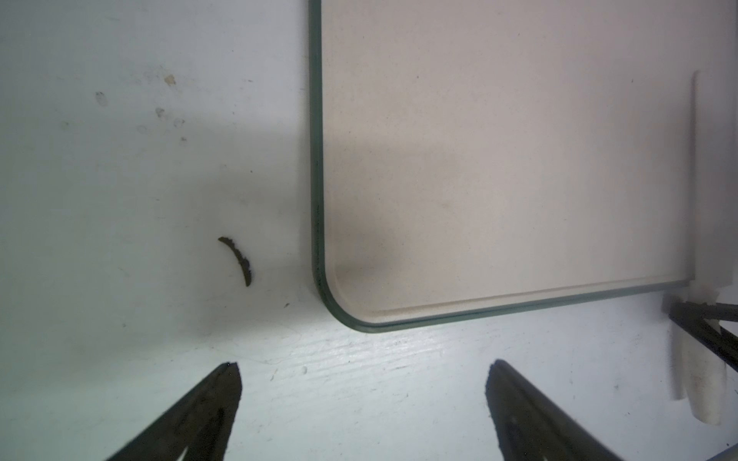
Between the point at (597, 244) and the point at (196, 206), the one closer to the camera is the point at (196, 206).
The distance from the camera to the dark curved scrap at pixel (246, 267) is 130 mm.
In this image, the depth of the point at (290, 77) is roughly 133 mm.
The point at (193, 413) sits 70 mm from the camera.
